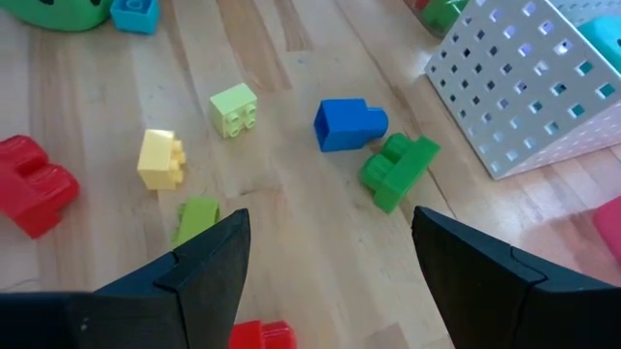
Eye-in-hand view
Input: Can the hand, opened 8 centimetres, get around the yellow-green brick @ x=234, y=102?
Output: yes
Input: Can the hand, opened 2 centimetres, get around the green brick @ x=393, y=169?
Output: no
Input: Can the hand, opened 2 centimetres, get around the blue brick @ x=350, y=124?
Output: no
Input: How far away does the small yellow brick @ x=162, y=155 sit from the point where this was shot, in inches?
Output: It's about 8.3 inches away.
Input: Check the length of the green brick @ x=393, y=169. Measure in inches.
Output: Looks like 2.2 inches.
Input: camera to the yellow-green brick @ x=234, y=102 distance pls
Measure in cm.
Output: It's about 24.2 centimetres away.
